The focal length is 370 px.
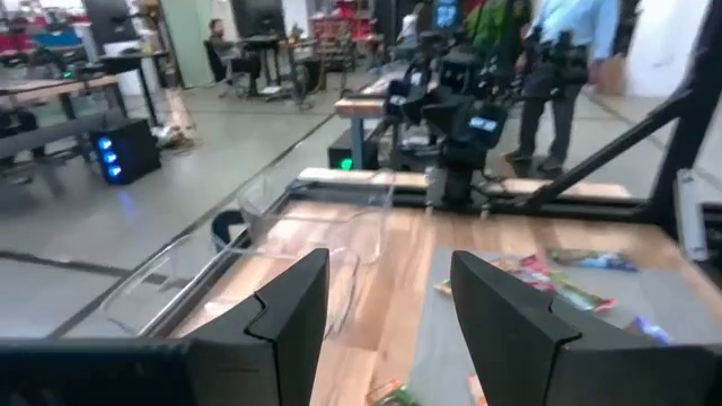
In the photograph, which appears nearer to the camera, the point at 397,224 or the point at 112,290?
the point at 397,224

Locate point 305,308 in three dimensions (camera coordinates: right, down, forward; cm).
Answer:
(-1.2, 2.1, 7.6)

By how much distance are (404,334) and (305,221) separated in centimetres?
35.2

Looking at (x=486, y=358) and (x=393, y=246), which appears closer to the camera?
(x=486, y=358)

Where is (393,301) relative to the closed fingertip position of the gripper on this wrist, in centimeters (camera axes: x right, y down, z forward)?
(3.2, 11.7, 41.5)

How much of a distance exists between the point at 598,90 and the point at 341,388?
6167 mm

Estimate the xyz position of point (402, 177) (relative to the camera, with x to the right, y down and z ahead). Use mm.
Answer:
(96, -72, 908)

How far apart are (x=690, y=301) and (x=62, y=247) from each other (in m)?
3.089

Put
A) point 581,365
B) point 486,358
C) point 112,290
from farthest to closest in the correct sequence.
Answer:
1. point 112,290
2. point 486,358
3. point 581,365

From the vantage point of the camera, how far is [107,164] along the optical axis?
10.694 feet

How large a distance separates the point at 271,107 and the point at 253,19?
122.1cm

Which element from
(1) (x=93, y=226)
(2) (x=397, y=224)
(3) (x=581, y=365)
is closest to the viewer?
(3) (x=581, y=365)

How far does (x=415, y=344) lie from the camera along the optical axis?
0.453 metres

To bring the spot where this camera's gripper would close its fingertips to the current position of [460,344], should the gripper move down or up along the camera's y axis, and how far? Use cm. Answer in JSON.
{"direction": "down", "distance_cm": 15.1}

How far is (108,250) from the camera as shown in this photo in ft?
7.615

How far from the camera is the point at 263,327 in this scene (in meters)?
0.062

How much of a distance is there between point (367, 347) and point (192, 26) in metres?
6.053

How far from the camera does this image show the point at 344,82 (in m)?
5.245

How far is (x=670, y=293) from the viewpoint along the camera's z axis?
0.514 meters

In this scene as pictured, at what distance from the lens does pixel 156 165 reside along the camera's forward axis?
3588 mm

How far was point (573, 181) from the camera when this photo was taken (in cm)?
70.6

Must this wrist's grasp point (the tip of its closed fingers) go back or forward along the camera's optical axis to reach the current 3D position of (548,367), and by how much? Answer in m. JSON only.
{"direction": "back", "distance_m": 0.047}

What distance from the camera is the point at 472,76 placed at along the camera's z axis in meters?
0.529

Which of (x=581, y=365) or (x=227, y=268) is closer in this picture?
(x=581, y=365)

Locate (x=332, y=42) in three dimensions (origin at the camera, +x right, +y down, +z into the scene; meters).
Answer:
(-0.450, -2.367, 5.243)

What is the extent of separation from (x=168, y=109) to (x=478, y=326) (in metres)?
5.427

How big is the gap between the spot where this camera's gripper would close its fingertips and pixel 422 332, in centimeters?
39.4
